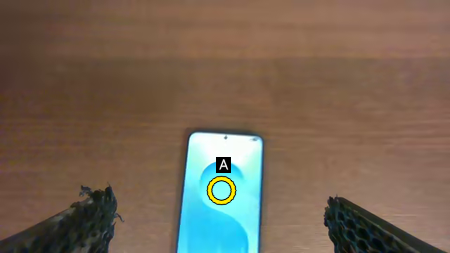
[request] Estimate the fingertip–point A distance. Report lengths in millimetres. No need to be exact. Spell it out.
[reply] one hundred thirty-three millimetres
